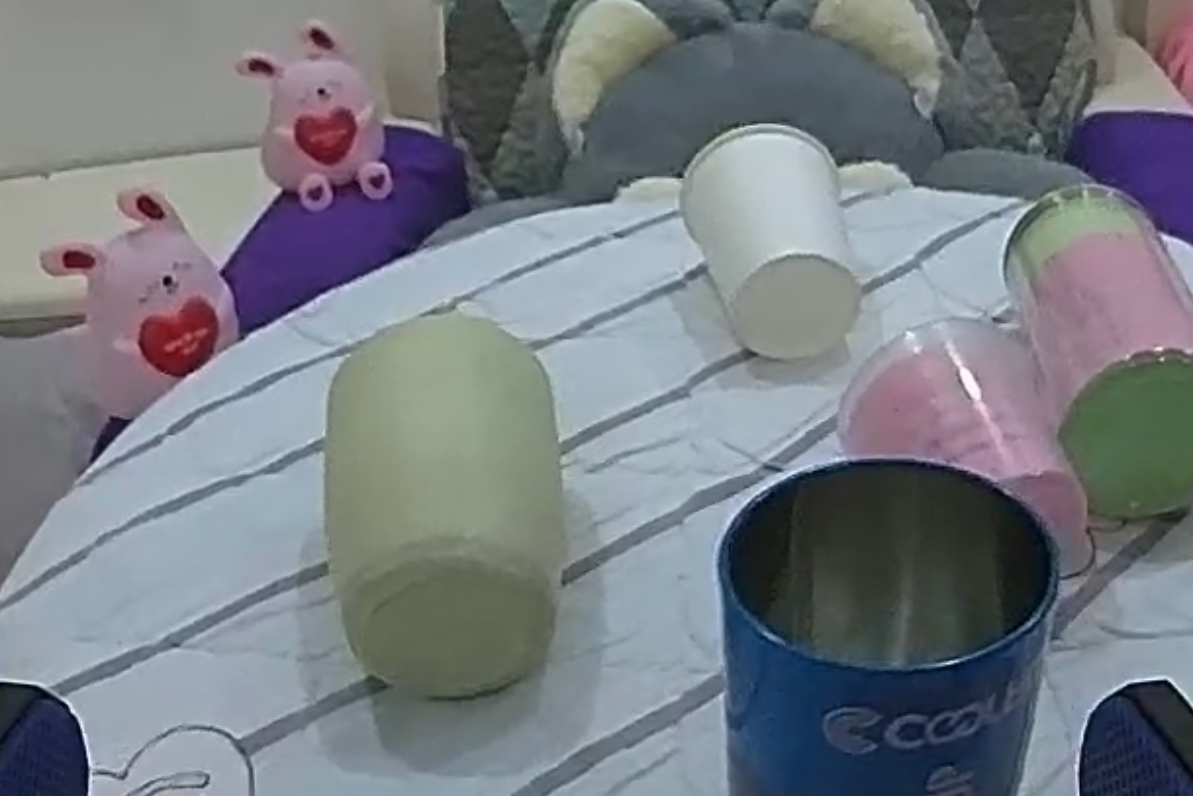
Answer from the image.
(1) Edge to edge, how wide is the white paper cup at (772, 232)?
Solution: 2.3 inches
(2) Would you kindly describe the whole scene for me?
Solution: Several cups and cylindrical containers in different colours sit on a round table with a pale covering, some of them lying on their sides. Two pink plush toys and a large grey plush item are around the far edge, along with some purple fabric. Dark parts, probably of a gripper, show at the two lower corners.
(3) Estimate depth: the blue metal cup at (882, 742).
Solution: 7.8 inches
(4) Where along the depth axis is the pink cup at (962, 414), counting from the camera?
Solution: 13.4 inches
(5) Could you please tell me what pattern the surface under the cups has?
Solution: It is white with grey stripes running diagonally across it.
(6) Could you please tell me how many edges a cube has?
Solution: A cube has twelve edges.
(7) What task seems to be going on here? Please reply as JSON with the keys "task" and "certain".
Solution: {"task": "possibly picking up or arranging cups on a table", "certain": false}
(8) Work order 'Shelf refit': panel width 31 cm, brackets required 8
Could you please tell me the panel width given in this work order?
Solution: 31 cm
